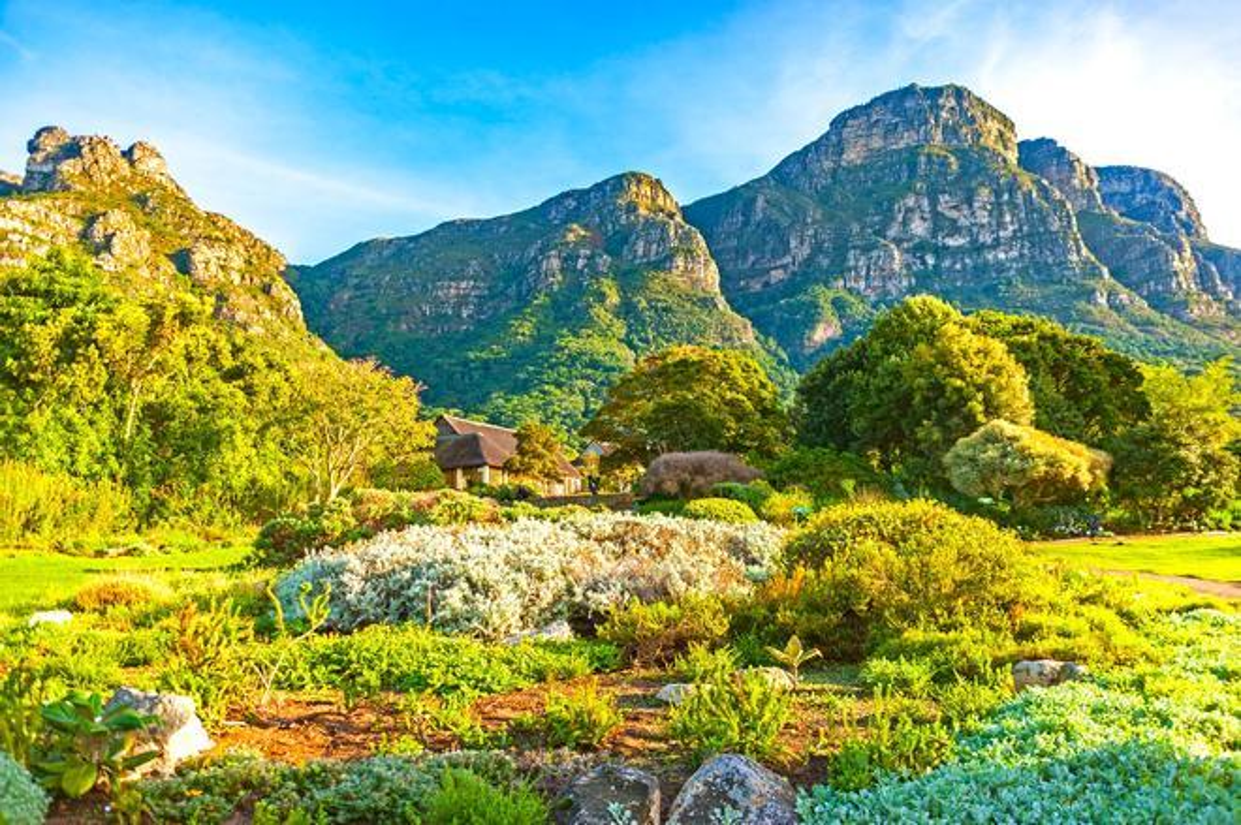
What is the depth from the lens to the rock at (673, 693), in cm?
552.0
